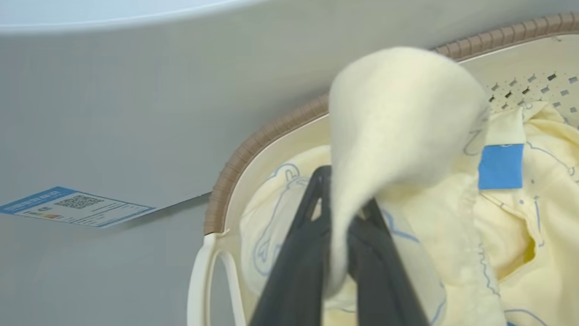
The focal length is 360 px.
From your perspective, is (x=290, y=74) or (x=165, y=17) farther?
(x=290, y=74)

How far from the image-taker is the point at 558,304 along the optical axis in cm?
20.7

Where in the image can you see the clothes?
(398, 110)

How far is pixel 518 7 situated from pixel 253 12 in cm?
14.3

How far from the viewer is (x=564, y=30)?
0.178 m

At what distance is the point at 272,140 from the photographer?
0.744 ft

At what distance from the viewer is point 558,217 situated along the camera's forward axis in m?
0.210

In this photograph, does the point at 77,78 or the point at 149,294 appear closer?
the point at 77,78

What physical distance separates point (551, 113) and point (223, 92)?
8.68 inches

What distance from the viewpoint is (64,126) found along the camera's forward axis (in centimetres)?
21.6

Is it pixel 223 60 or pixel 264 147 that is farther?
pixel 264 147

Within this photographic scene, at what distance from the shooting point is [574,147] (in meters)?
0.217

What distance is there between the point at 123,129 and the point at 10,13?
99 mm

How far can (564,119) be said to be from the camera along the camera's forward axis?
8.77 inches

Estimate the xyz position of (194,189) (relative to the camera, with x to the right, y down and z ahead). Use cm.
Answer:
(-8.9, 2.5, 36.0)

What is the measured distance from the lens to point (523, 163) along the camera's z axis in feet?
0.737

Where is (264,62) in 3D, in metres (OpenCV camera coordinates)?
(-0.013, -0.052, 0.187)

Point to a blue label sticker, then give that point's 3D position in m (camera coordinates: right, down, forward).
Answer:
[71, 204], at (-0.187, 0.035, 0.342)
